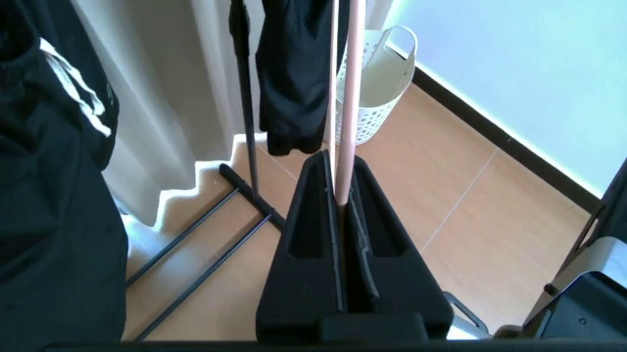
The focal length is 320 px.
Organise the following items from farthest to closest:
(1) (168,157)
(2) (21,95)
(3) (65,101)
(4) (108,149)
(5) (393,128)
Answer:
(5) (393,128), (1) (168,157), (4) (108,149), (3) (65,101), (2) (21,95)

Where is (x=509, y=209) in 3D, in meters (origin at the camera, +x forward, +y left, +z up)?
(1.388, -0.873, -0.150)

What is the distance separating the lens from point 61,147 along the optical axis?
42.3 centimetres

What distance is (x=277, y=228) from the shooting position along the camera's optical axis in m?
1.215

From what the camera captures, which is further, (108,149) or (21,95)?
(108,149)

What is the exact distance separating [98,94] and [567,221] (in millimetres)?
1738

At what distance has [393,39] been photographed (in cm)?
133.6

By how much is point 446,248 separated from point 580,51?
83.8 centimetres

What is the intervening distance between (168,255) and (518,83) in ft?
4.942

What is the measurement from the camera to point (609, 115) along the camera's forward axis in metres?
1.140

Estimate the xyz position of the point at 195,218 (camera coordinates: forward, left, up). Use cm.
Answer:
(119.6, 42.9, -16.1)

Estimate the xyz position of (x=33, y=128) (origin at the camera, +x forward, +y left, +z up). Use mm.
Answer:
(369, 321, 55)

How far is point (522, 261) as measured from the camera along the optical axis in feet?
4.214

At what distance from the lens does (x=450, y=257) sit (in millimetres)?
1266

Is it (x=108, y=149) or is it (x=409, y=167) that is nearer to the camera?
(x=108, y=149)

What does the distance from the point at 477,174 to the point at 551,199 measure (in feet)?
1.104

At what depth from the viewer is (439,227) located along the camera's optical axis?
1.325 metres

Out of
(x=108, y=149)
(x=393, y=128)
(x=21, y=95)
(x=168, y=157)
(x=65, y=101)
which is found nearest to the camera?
(x=21, y=95)

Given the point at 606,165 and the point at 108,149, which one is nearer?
the point at 108,149

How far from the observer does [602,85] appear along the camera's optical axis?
3.617ft

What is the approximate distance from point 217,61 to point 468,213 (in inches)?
45.56

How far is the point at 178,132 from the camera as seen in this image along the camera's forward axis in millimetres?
1012

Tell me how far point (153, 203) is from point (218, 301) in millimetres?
411
